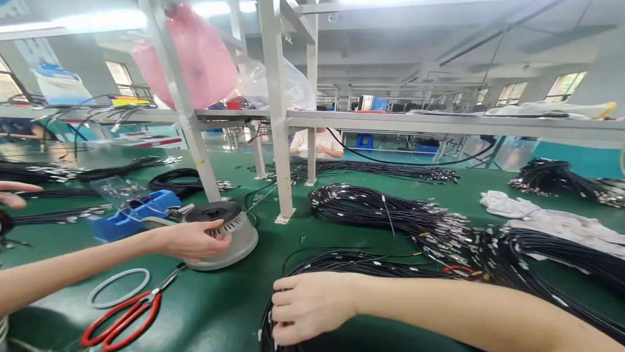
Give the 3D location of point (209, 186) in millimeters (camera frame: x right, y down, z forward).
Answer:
(-351, 48, 650)

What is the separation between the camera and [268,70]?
0.38 meters

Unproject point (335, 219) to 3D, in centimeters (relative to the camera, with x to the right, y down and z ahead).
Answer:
(7.2, 17.7, 56.2)

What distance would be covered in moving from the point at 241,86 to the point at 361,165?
79.9cm

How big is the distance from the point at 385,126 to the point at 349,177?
1.581ft

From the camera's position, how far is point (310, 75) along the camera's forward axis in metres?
0.61

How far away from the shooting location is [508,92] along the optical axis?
21.564 ft

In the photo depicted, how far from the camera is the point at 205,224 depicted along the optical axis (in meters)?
0.37

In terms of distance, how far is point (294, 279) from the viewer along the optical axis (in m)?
0.26

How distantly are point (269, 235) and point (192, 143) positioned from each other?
42.9 centimetres

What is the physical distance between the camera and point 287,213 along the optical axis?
60.0 cm

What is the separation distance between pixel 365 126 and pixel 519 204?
718 mm

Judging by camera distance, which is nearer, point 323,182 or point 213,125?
point 213,125

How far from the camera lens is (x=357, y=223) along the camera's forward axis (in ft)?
1.79

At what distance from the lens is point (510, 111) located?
38.4 centimetres

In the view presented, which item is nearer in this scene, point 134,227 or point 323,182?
point 134,227

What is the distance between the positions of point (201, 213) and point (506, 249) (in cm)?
69.3

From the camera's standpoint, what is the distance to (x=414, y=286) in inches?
8.42

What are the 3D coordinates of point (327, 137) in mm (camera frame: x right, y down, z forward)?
(128, -436, 1491)

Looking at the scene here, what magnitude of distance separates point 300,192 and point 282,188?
23.6 centimetres
